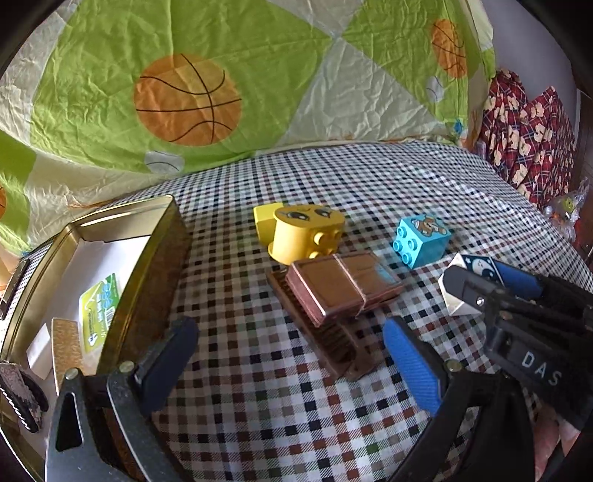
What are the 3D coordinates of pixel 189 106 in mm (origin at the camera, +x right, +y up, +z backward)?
(-141, 206, -247)

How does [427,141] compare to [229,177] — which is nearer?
[229,177]

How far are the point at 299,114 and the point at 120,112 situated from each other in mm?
278

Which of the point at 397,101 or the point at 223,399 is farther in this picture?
the point at 397,101

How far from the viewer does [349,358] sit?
11.3cm

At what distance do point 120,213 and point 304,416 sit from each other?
10.13 inches

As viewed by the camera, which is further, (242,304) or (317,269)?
(242,304)

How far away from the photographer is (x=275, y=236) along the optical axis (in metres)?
0.162

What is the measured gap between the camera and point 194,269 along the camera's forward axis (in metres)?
0.189

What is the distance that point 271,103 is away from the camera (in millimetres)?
285

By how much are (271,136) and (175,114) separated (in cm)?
15.5

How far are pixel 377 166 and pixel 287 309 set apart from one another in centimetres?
27.3

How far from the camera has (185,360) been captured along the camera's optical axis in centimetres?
8.6

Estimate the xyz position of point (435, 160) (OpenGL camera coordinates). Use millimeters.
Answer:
(267, 171, -328)

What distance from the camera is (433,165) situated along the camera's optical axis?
0.313 metres

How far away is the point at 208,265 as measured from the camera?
19.1cm

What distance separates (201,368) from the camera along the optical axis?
0.124 m
